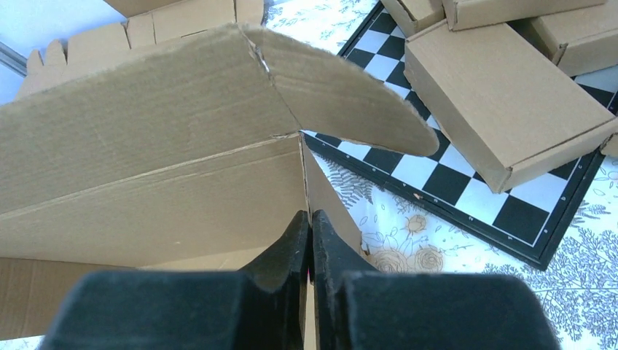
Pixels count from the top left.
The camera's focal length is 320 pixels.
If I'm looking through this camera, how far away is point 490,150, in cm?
26.7cm
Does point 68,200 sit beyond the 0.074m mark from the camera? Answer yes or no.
yes
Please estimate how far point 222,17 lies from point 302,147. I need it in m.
0.532m
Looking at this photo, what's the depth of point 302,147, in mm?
137mm
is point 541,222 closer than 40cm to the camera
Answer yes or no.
yes
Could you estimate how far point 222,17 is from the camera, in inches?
22.2in
